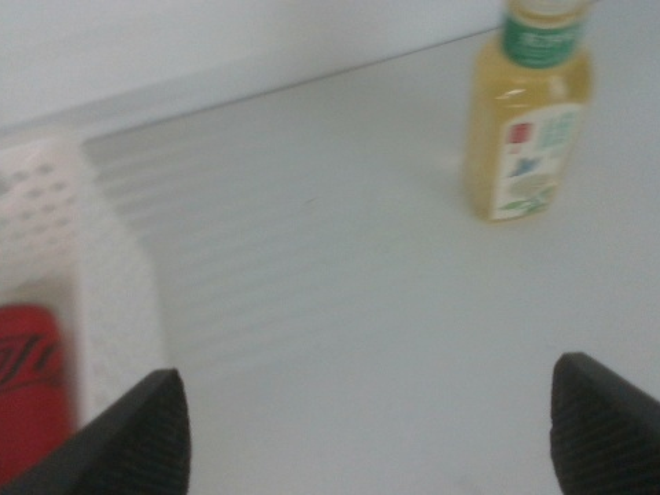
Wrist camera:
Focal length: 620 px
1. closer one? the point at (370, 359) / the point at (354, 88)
point at (370, 359)
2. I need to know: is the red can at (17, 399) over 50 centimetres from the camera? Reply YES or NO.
NO
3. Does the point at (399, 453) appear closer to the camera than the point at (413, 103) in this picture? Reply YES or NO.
YES
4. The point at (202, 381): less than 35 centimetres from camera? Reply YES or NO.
NO
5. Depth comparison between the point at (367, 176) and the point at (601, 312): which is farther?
point at (367, 176)
